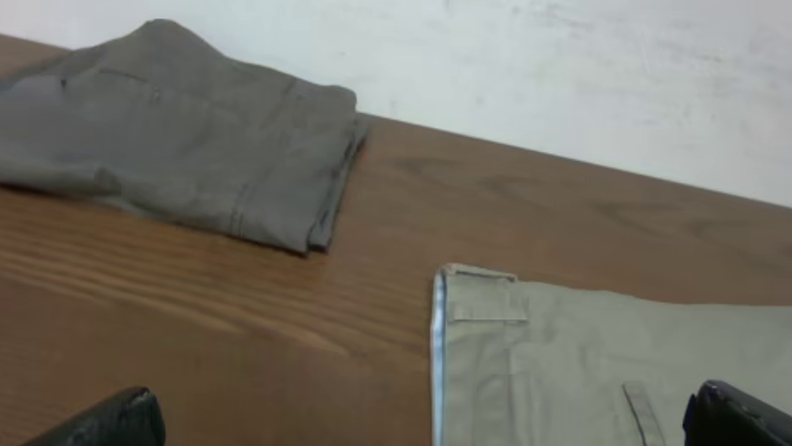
Q: lateral offset of the khaki cloth at column 545, row 346 from the end effector's fingertips.
Options: right 76 mm | left 76 mm
right 76 mm
In gripper-forward terms, how far away is the khaki cloth at column 545, row 346 from the tips?
Options: 356 mm | 123 mm | 604 mm | 209 mm
209 mm
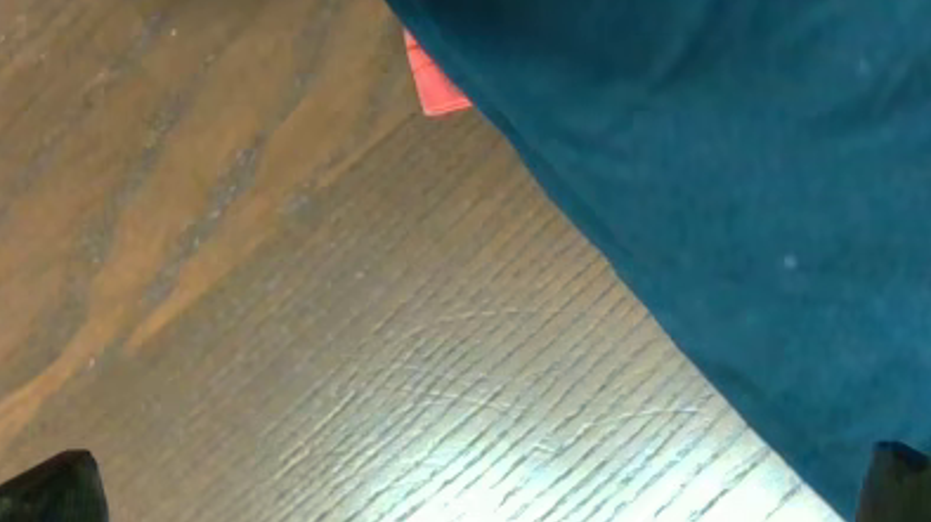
Q: lateral offset of the navy garment at column 837, row 34 from the end effector's fingertips.
Options: right 95 mm | left 95 mm
right 95 mm
In gripper-forward terms, how far away is the navy garment at column 837, row 34 from the tips?
Options: 134 mm | 73 mm
134 mm
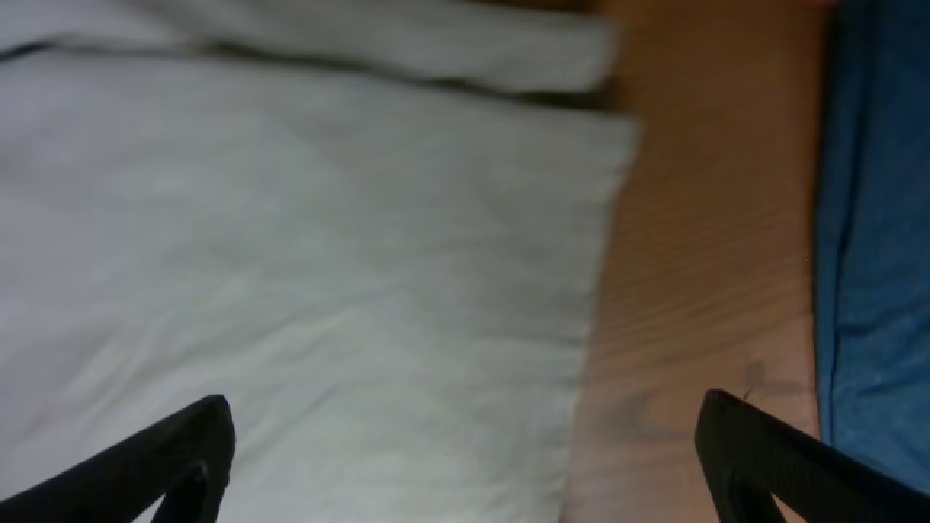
Q: lateral offset of the navy garment at column 874, row 205 from the end effector's fingertips.
Options: right 182 mm | left 182 mm
right 182 mm
In gripper-forward terms, how far away is the navy garment at column 874, row 205 from the tips?
Options: 127 mm | 75 mm | 44 mm | 26 mm
127 mm
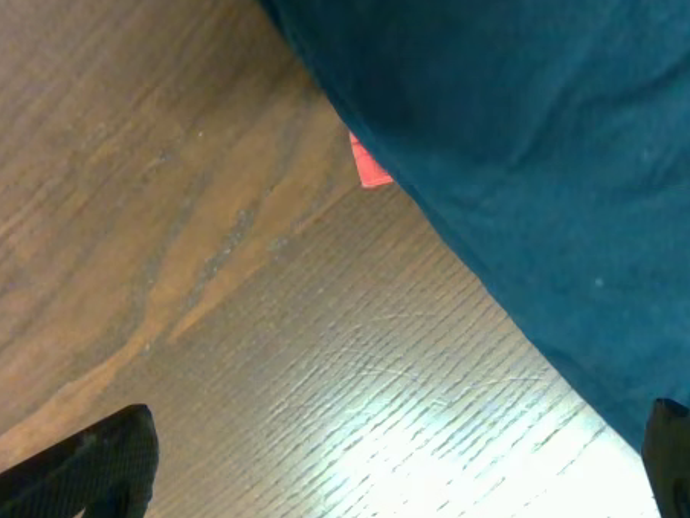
Q: lateral offset of the navy garment at column 629, row 135 from the end effector's fingertips.
Options: left 95 mm | right 95 mm
right 95 mm
In gripper-forward terms, how far away is the navy garment at column 629, row 135 from the tips?
Options: 767 mm | 429 mm | 134 mm | 240 mm
134 mm
